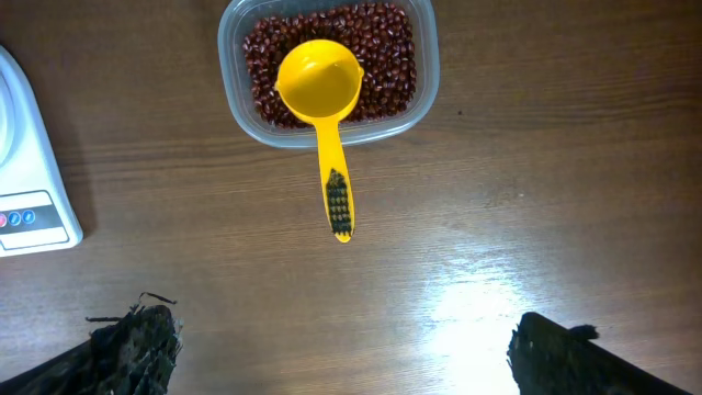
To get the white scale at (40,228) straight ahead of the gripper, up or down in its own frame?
Move down.
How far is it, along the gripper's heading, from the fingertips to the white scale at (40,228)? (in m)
Looks like 0.23m.
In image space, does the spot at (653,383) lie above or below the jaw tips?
The spot at (653,383) appears below the jaw tips in the image.
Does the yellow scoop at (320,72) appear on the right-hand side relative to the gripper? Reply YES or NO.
NO.
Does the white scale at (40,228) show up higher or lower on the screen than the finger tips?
The white scale at (40,228) is higher in the picture.
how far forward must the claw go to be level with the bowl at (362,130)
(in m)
Around 0.20m to go.
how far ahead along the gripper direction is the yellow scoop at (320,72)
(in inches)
Close to 9in.
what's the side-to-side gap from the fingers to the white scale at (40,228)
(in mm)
Should be 303mm left.
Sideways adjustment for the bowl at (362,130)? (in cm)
Estimate: 1cm right.
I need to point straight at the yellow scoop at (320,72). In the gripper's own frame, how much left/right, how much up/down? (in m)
The gripper should go 0.02m left and 0.04m up.
